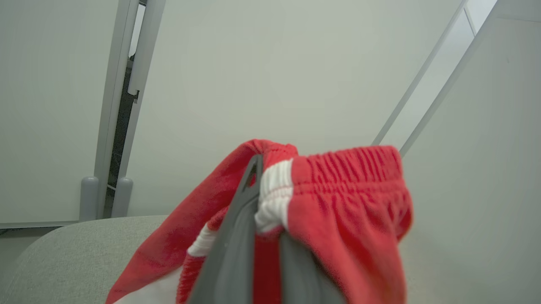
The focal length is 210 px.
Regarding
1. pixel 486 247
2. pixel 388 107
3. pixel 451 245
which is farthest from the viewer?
pixel 388 107

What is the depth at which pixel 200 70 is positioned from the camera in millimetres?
513

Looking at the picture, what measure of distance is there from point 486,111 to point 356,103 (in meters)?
0.445

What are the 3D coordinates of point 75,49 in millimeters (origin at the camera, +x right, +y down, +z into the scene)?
(-378, -201, 386)

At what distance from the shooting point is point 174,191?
683mm

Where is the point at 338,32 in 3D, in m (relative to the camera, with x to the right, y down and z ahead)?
(0.215, -0.361, 0.614)

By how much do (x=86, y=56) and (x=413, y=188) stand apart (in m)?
1.161

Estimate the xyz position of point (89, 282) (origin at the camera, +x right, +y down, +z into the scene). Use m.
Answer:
(-0.224, 0.166, 0.246)

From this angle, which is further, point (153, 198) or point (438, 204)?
point (438, 204)

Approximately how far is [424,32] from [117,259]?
1.147m

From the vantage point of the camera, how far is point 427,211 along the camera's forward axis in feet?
2.663

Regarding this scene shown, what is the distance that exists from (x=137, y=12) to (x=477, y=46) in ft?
3.684

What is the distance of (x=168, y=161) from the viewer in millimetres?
611

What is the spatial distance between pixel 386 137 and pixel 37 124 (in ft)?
3.971

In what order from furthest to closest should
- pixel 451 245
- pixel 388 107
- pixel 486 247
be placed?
pixel 388 107 → pixel 451 245 → pixel 486 247

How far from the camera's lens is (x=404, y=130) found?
92.8 centimetres

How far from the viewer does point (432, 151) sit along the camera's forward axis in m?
0.825

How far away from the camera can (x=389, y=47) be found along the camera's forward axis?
73.8 cm

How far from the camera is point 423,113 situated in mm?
881

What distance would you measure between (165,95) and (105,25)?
0.174 metres

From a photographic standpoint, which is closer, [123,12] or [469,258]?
[123,12]

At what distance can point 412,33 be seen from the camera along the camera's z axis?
74.9 cm

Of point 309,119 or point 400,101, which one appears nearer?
point 309,119
